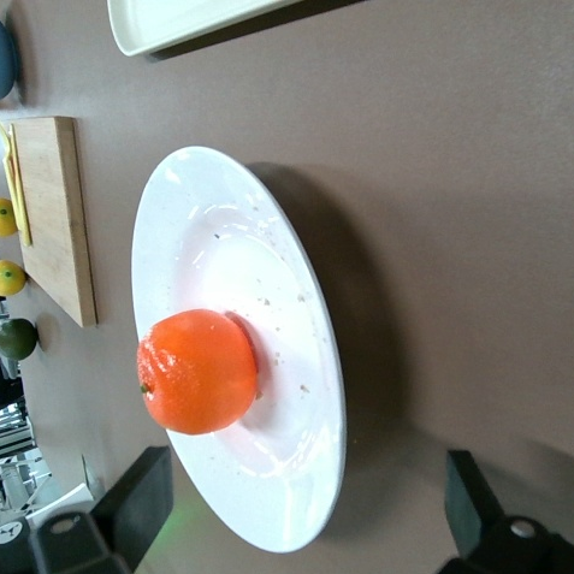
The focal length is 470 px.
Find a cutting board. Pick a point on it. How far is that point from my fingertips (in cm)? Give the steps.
Where the fingertips would meet: pixel (312, 460), depth ≈ 16.4 cm
Cutting board: pixel (55, 261), depth ≈ 59.2 cm
Forward = object depth - fingertip depth = 59.2 - 16.4 = 42.8 cm
Right of the fingertips ≈ -35.8 cm
Down from the fingertips ≈ -9.7 cm
Distance = sqrt(forward^2 + right^2 + down^2) = sqrt(42.8^2 + (-35.8)^2 + (-9.7)^2) = 56.6 cm
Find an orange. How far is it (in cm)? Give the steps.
Pixel: (197, 372)
Opposite edges: (184, 312), (211, 431)
Span in the image = sqrt((211 - 184)^2 + (431 - 312)^2) = 122 px
Physical span ≈ 6.8 cm
Depth = focal length * physical span / span in the image = 470 * 6.8 / 122 = 26.2 cm
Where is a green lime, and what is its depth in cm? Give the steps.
Pixel: (16, 336)
Opposite edges: (12, 319), (21, 359)
Span in the image = sqrt((21 - 12)^2 + (359 - 319)^2) = 41 px
Physical span ≈ 7.8 cm
Depth = focal length * physical span / span in the image = 470 * 7.8 / 41 = 89.4 cm
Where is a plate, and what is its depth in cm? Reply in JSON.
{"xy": [216, 246], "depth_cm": 28.0}
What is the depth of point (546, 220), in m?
0.145
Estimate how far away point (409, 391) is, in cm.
20.1
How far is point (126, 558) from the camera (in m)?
0.117
